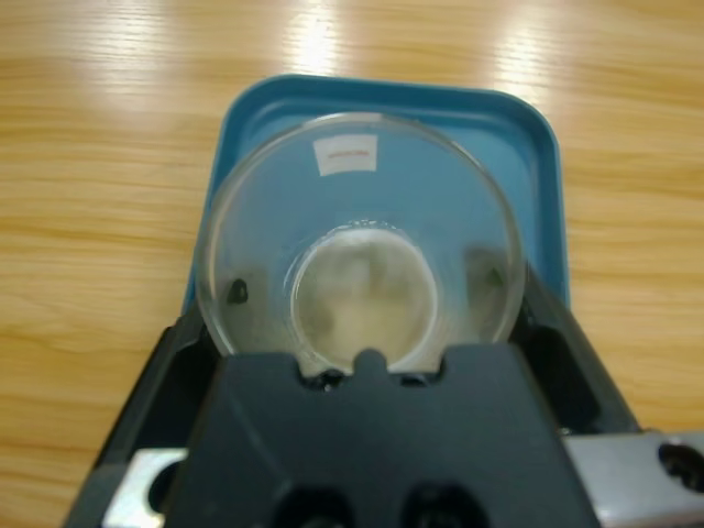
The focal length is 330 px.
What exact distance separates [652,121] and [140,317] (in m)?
0.293

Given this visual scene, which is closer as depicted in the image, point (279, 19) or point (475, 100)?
point (475, 100)

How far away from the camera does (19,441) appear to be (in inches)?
5.53

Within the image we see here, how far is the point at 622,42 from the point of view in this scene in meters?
0.195

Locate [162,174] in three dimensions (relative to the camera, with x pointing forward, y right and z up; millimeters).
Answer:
(173, -105, 59)

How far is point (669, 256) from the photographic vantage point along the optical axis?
0.161 meters

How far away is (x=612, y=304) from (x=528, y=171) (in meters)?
0.078

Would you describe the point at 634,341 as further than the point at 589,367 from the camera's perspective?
Yes

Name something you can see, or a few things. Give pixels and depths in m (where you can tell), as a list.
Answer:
- glass [353,176]
- tray [528,143]: 0.174 m

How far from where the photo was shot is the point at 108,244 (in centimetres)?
16.4

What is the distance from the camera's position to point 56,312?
0.155 meters

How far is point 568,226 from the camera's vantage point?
0.544 ft

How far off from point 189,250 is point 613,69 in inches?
10.33

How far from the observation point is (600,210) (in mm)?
168

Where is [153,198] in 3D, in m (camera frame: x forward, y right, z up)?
(0.170, -0.107, 0.045)

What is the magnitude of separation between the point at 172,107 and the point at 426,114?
0.143m

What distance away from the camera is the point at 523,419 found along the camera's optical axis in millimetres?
47

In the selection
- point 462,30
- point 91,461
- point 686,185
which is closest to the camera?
point 91,461
